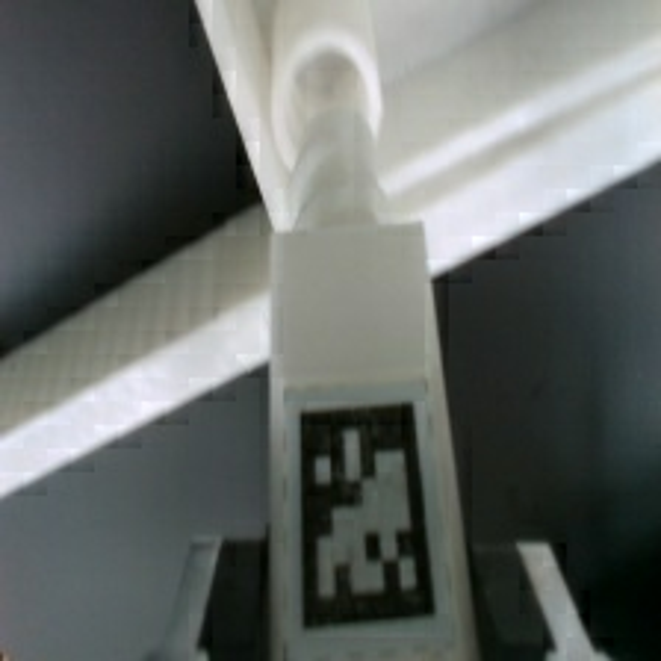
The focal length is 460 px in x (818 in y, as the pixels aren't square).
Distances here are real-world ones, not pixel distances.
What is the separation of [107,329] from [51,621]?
24.3cm

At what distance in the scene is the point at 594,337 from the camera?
244mm

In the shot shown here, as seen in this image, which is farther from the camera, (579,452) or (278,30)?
(579,452)

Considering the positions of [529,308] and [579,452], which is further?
[579,452]

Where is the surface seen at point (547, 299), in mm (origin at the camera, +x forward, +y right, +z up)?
(228, 103, 7)

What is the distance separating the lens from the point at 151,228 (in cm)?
19.5

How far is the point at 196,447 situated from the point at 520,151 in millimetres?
196

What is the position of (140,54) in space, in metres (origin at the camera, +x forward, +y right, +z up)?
(0.160, -0.067, 0.052)

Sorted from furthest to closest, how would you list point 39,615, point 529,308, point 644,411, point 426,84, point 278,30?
point 39,615 > point 644,411 > point 529,308 > point 426,84 > point 278,30

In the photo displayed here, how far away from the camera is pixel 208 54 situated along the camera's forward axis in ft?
0.528

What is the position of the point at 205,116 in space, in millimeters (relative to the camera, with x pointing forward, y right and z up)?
(172, -48, 43)

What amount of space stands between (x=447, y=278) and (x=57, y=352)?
0.178m

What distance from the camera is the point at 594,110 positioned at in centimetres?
14.5

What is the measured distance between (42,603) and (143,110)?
0.936 feet

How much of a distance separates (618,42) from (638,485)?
24.2 cm

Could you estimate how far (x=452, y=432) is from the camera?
0.276m

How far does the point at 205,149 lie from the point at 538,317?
0.165 metres

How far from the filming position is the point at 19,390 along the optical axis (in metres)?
0.211

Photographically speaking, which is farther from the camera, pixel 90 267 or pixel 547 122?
pixel 90 267

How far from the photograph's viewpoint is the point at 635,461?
305 millimetres

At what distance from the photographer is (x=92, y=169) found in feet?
0.590

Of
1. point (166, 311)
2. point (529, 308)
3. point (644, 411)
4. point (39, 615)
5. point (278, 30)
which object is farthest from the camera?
point (39, 615)

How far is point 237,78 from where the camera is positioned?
132 millimetres
